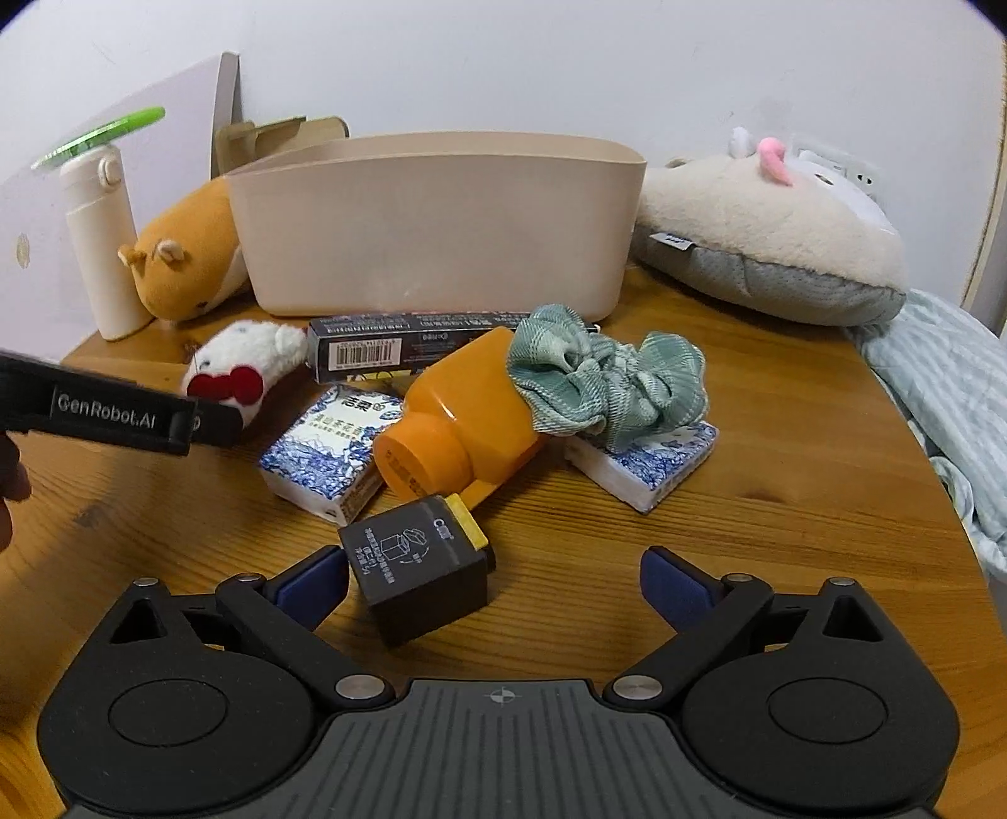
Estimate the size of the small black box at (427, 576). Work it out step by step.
Real size ≈ 4.3 cm
Edge pixels: (398, 506), (448, 624)
Size in pixels = √((448 − 398)² + (624 − 506)²) = 128 px
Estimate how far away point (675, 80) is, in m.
0.416
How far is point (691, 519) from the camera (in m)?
0.190
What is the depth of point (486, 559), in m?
0.140
